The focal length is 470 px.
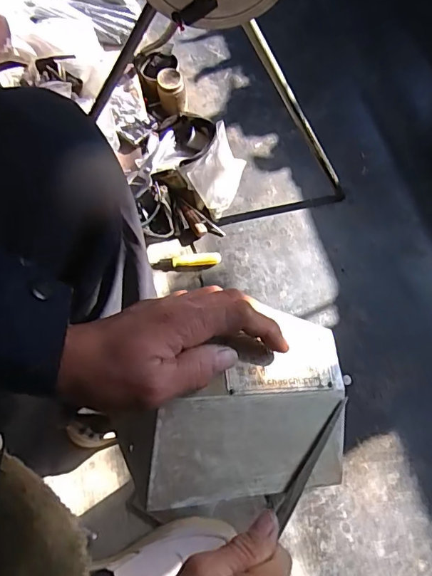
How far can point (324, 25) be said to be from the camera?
45.91 inches

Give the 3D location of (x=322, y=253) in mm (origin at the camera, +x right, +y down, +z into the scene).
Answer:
(179, -62, 775)

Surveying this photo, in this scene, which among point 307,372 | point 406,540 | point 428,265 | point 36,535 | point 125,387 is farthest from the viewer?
point 428,265

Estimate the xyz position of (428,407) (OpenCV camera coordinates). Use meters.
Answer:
(0.310, 0.168, 0.711)

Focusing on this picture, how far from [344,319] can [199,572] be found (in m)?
0.510

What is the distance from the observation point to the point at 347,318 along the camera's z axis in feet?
2.471

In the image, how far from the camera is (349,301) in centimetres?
76.0

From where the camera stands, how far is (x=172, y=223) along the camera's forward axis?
0.719 meters

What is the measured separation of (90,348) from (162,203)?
0.445 m

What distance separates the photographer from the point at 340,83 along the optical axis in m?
0.857

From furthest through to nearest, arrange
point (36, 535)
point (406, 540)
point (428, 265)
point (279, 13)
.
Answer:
point (279, 13) → point (428, 265) → point (406, 540) → point (36, 535)

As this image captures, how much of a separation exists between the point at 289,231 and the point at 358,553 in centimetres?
45.2

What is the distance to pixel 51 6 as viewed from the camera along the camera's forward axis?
0.769 meters

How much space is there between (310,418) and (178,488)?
0.104m

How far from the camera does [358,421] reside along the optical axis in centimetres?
70.6

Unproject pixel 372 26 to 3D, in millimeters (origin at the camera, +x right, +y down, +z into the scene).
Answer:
(451, -748, 1220)

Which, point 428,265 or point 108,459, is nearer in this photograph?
point 108,459

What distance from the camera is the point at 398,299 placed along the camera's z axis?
0.762 m

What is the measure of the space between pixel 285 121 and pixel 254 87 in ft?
0.318

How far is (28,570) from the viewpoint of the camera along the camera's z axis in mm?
435

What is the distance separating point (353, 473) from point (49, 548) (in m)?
0.414

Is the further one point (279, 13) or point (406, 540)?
point (279, 13)
